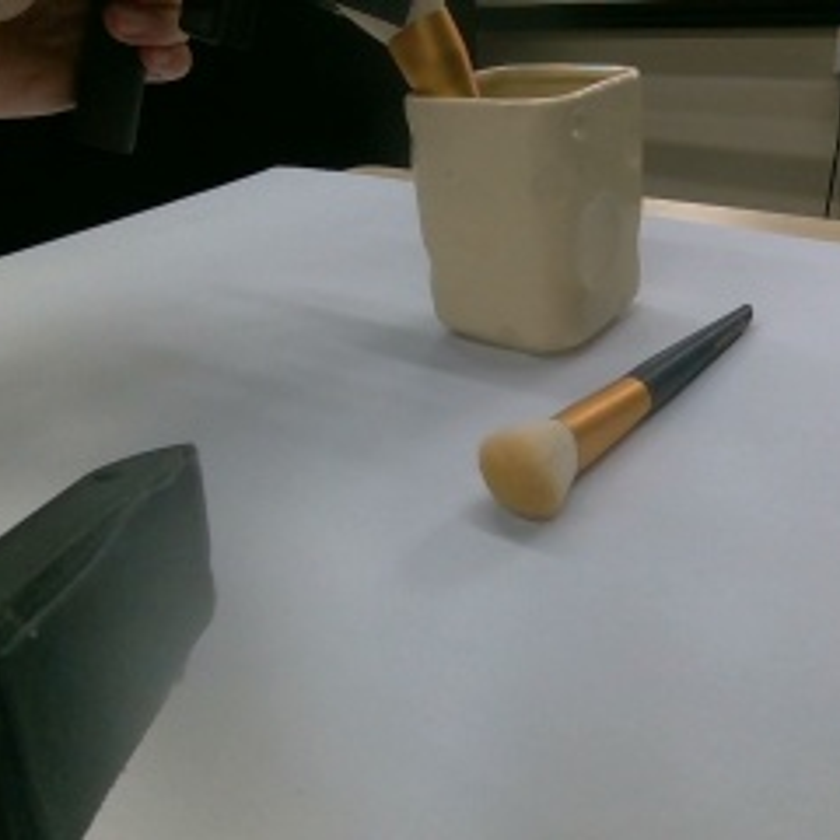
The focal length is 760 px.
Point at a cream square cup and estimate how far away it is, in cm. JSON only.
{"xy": [526, 159], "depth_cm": 28.6}
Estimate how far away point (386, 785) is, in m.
0.170
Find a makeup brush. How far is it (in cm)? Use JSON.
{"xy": [537, 453], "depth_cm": 23.2}
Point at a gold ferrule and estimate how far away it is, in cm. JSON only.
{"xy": [428, 47], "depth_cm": 29.6}
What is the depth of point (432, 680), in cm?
19.4
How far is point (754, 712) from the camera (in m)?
0.177
